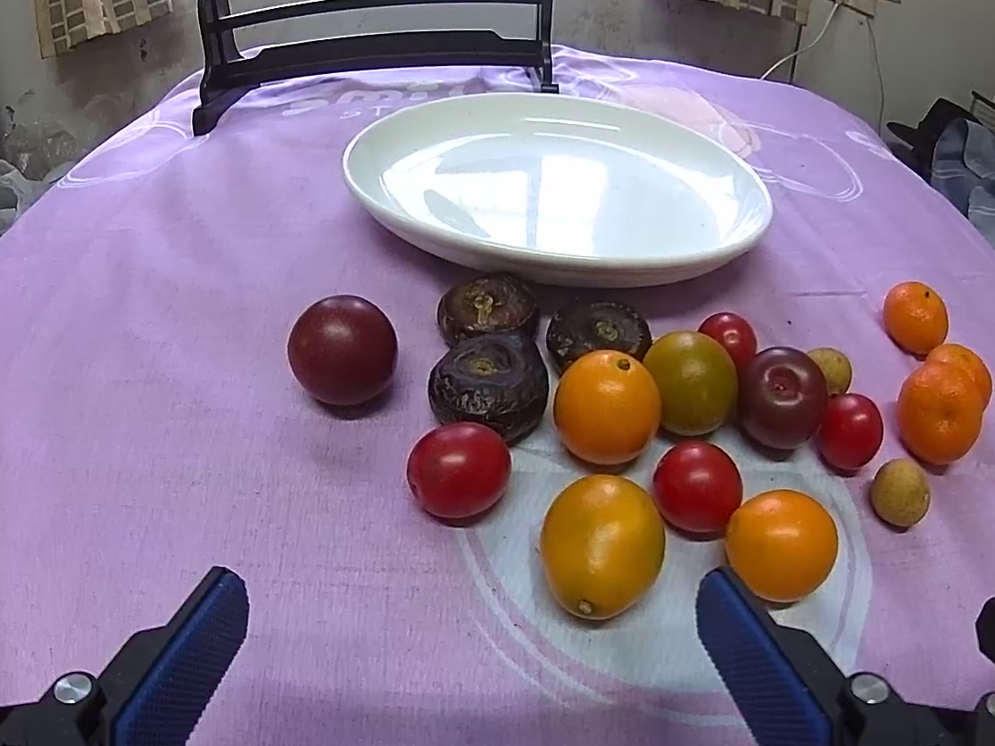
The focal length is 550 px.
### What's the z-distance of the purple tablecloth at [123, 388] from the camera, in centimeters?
21.3 cm

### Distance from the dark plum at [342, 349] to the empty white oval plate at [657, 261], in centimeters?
13.1 cm

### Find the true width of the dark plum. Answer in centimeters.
4.1 cm

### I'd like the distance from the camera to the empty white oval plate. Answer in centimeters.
21.2 cm

